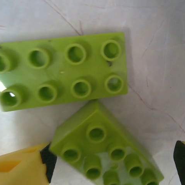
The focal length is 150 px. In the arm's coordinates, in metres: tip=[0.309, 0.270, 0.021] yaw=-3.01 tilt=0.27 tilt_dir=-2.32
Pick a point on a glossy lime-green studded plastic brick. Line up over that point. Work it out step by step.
Glossy lime-green studded plastic brick: pixel (103, 154)
Where the gripper would land: (115, 150)
Offset right in the image ≈ -0.009 m
Offset up in the image ≈ 0.007 m (measured parallel to the ground, though from here the point appears below the landing spot)
Image right, in the arm's axes = (cos(yaw), sin(yaw)) = (cos(-3.01), sin(-3.01)) = (-0.991, -0.131)
Image up, in the arm's axes = (-sin(yaw), cos(yaw)) = (0.131, -0.991)
Move = offset right · image right + offset up · image up = -0.009 · (-0.991, -0.131) + 0.007 · (0.131, -0.991) = (0.010, -0.006) m
Target = tip + move = (0.309, 0.270) + (0.010, -0.006) = (0.319, 0.264) m
Distance to move = √(0.010² + (-0.006)²) = 0.012 m
Lined up already (within 0.02 m)? 0.012 < 0.02, so yes
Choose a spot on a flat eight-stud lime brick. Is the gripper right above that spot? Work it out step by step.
Flat eight-stud lime brick: pixel (60, 71)
Where the gripper would land: (115, 150)
Offset right in the image ≈ -0.027 m
Offset up in the image ≈ 0.050 m
Image right, in the arm's axes = (cos(yaw), sin(yaw)) = (cos(-3.01), sin(-3.01)) = (-0.991, -0.131)
Image up, in the arm's axes = (-sin(yaw), cos(yaw)) = (0.131, -0.991)
Move = offset right · image right + offset up · image up = -0.027 · (-0.991, -0.131) + 0.050 · (0.131, -0.991) = (0.033, -0.046) m
Target = tip + move = (0.309, 0.270) + (0.033, -0.046) = (0.342, 0.224) m
Distance to move = √(0.033² + (-0.046)²) = 0.057 m
Lined up (within 0.02 m)? 0.057 ≥ 0.02, so no
